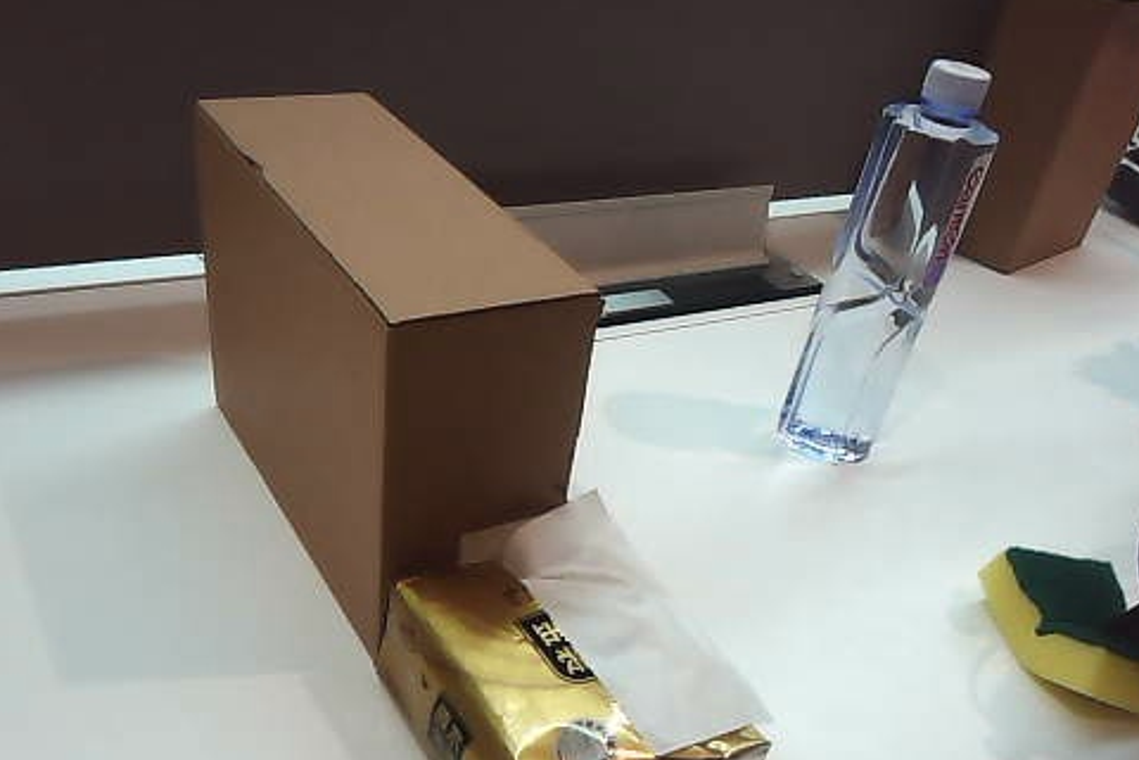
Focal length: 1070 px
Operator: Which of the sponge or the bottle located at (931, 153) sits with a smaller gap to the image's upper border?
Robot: the bottle
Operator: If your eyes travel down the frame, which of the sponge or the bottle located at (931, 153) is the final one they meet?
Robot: the sponge
